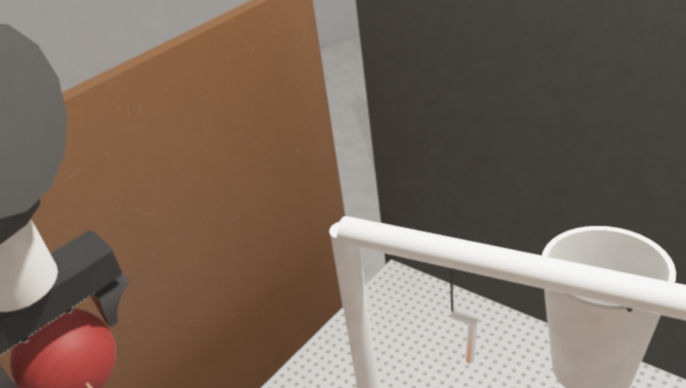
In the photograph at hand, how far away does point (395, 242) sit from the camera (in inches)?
17.38

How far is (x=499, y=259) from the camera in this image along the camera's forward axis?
0.41 meters

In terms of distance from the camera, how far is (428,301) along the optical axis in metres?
0.90

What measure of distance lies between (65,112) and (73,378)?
21.1 cm

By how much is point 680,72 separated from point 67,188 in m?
0.56

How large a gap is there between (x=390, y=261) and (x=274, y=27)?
14.79 inches

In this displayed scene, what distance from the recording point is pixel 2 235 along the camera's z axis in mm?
387

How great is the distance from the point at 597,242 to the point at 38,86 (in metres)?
0.37

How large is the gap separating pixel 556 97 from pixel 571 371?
0.31 meters

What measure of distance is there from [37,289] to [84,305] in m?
0.27

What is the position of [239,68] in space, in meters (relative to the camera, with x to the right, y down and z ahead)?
(-0.118, -0.144, 0.769)

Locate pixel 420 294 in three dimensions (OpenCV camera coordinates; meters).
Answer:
(0.106, 0.136, 0.910)

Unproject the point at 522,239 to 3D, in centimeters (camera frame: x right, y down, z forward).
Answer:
(21.2, 5.4, 79.3)

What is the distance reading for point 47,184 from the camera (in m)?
0.38

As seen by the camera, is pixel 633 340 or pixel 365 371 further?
pixel 365 371

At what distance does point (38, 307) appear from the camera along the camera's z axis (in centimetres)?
45.6

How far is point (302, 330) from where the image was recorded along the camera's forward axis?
3.349ft

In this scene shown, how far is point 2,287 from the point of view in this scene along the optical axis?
0.42 metres

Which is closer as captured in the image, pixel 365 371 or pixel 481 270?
pixel 481 270

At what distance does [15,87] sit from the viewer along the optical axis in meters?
0.36
